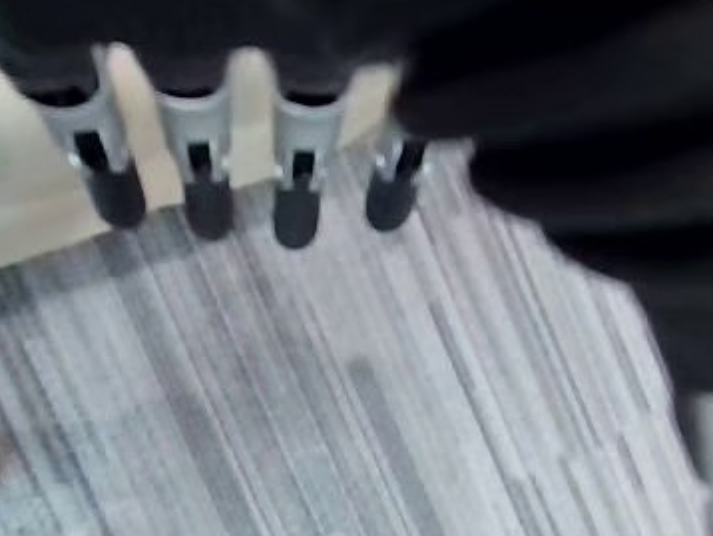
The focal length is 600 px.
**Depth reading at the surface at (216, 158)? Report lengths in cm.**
17.7 cm

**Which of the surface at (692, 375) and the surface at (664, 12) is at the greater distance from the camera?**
the surface at (692, 375)

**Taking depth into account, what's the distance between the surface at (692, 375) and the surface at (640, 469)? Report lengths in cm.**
76.6 cm

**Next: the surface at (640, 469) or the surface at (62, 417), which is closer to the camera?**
the surface at (62, 417)

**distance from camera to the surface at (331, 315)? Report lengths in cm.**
65.1 cm

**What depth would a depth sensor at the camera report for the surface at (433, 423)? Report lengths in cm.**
67.9 cm

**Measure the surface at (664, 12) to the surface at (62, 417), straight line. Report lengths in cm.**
54.9 cm

